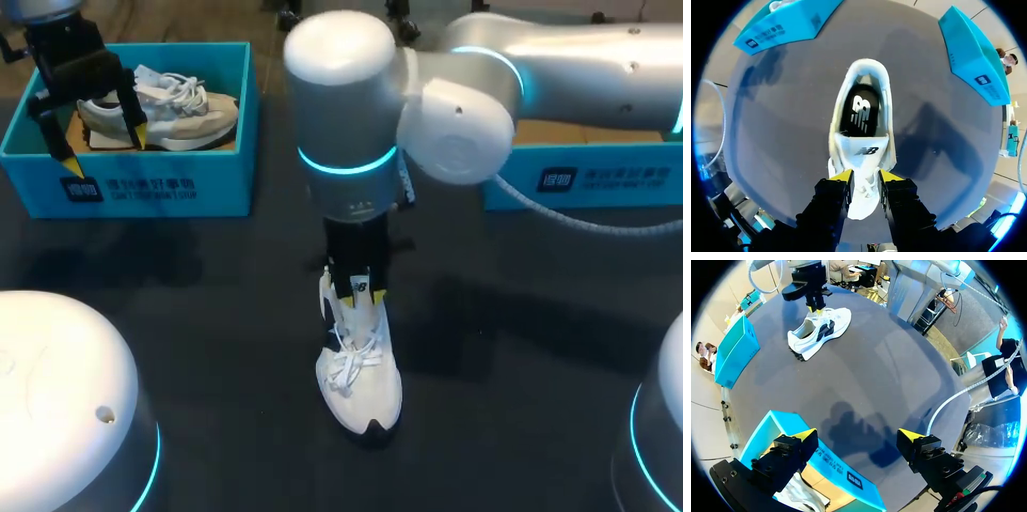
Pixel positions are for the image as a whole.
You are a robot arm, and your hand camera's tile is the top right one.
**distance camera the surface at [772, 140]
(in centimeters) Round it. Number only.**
21

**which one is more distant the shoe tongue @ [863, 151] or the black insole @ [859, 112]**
black insole

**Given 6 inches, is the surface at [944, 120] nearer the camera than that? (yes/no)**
No

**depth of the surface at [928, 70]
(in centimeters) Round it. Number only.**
22

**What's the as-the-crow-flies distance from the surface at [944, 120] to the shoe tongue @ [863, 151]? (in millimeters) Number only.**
235

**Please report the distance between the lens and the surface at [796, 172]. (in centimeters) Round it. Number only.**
22

